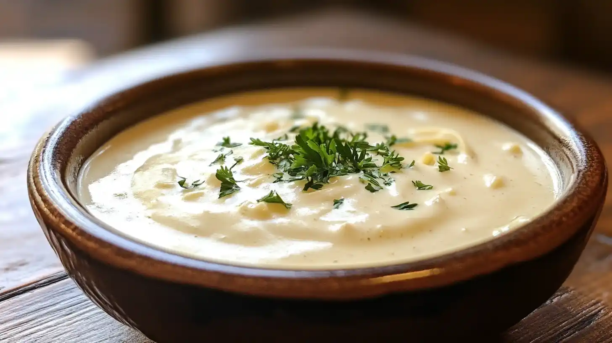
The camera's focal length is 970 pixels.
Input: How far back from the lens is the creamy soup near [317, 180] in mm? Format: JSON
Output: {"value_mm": 277}
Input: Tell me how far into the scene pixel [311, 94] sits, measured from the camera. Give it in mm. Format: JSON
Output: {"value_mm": 365}
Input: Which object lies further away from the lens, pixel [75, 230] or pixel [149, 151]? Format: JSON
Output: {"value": "pixel [149, 151]"}
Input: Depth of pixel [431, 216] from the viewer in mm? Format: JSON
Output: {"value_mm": 263}
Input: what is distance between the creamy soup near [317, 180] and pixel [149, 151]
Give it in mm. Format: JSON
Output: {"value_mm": 64}
